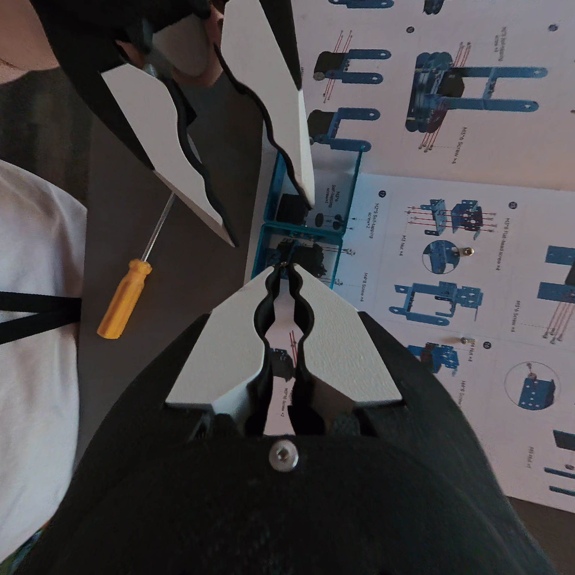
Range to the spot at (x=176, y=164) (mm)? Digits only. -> 130
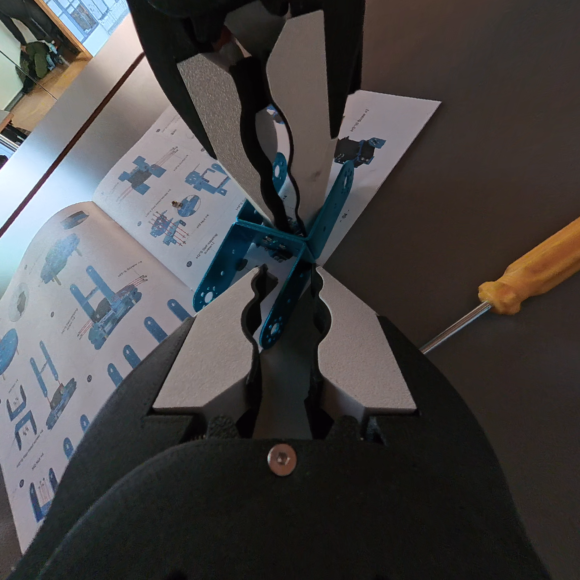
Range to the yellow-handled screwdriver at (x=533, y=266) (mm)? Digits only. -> 108
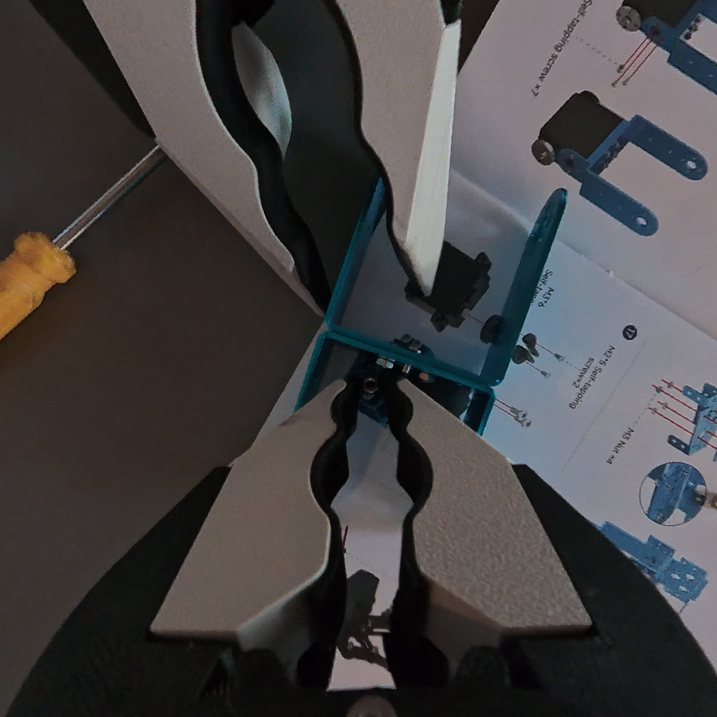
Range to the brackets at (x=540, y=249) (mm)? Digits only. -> 136
